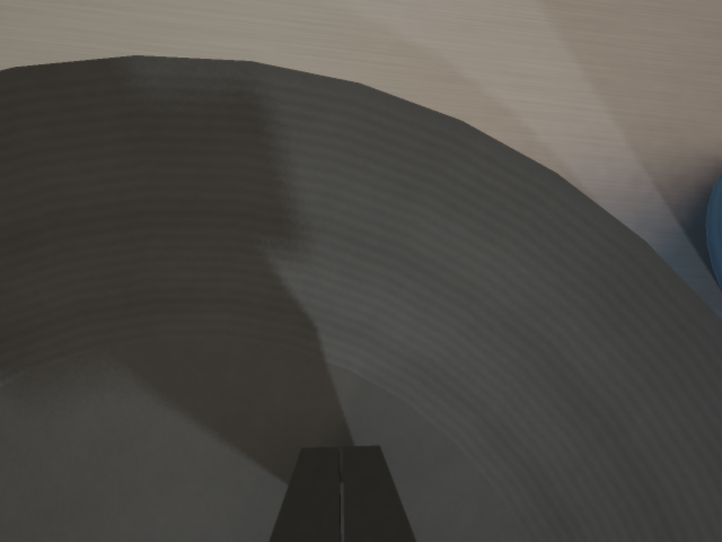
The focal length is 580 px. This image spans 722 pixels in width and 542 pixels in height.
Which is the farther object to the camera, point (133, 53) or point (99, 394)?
point (133, 53)

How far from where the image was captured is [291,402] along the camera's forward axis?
116 millimetres

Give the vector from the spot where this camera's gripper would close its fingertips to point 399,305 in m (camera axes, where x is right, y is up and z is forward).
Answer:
(0.012, 0.030, 0.011)

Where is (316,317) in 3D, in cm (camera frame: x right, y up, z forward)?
(-0.9, -1.0, 11.8)

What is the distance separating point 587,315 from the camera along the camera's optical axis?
117 mm

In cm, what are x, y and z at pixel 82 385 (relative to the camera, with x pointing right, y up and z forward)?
(-5.3, -2.2, 11.2)

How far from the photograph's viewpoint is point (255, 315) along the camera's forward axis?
0.118m

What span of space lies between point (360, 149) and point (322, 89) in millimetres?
14

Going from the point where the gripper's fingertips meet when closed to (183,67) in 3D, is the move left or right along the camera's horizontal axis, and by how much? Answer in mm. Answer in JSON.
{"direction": "left", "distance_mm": 32}

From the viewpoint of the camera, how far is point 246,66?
11.7 centimetres

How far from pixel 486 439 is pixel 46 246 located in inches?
3.69

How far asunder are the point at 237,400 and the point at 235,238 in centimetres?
3.2

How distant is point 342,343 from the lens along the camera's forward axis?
0.389ft

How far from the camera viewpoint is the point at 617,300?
0.384 ft

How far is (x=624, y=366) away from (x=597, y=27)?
92mm

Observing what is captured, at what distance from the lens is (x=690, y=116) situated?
0.150 m

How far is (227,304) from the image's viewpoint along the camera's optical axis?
0.117 m

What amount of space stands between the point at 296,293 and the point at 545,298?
50 mm

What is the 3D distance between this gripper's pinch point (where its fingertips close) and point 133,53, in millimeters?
104

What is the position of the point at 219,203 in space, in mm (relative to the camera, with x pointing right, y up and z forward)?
(-28, 13, 116)

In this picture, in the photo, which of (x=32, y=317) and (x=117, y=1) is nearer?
(x=32, y=317)

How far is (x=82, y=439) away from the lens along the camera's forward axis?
0.359 ft

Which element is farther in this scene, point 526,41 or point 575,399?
point 526,41
